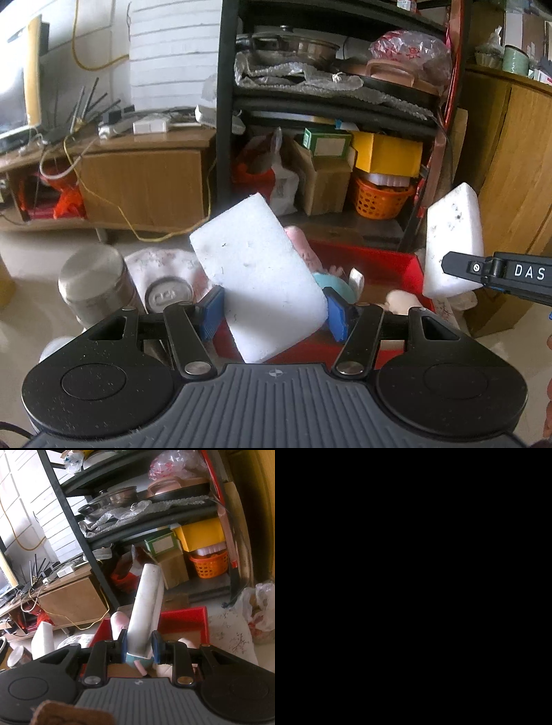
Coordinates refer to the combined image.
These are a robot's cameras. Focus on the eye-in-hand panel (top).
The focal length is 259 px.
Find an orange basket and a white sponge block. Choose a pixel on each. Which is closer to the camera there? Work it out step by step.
Orange basket: pixel (382, 200), depth ≈ 74.4 cm
White sponge block: pixel (255, 272), depth ≈ 13.7 cm
Depths: 13.7 < 74.4
Closer to the camera: white sponge block
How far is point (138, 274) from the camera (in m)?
0.371
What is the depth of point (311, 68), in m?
0.453
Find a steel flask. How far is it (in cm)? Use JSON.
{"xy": [93, 278], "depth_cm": 14.8}
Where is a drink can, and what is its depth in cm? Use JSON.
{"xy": [166, 296], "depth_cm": 22.8}
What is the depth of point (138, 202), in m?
0.628
